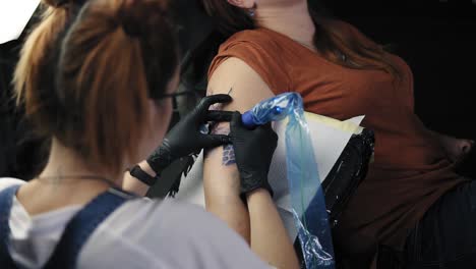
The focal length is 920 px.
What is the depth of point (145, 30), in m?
1.279
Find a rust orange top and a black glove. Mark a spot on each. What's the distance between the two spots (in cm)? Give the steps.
Rust orange top: at (383, 112), depth ~ 192.5 cm
Black glove: at (252, 153), depth ~ 168.2 cm
Gap across the image ~ 28.9 cm
Depth gap = 192.5 - 168.2 = 24.3 cm
Distance = sqrt(gap across the image**2 + depth gap**2) = sqrt(28.9**2 + 24.3**2) = 37.8 cm
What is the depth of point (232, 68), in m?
1.836
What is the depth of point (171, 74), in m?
1.326
